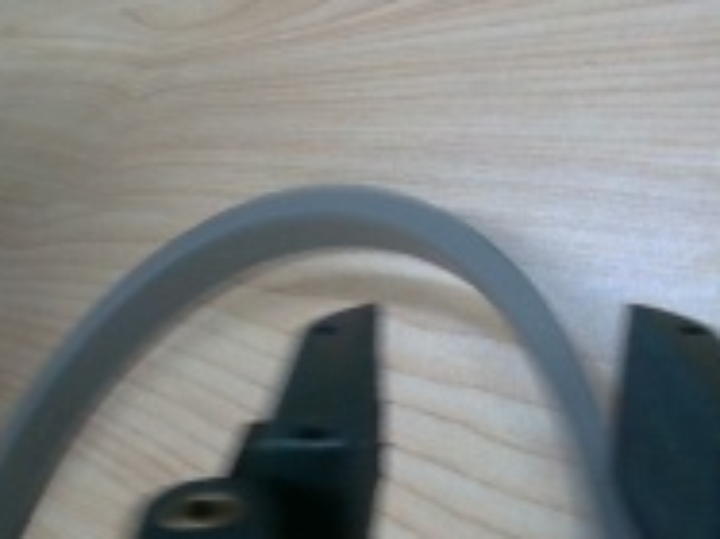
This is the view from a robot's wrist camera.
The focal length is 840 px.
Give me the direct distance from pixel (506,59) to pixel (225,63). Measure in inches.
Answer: 4.8in
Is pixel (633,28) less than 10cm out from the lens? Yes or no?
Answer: No
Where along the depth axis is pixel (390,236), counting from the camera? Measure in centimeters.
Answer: 21.1cm
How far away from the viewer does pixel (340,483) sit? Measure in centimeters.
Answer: 7.7cm
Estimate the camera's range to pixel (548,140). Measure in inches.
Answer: 7.9in
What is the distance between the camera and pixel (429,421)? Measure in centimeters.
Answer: 18.1cm
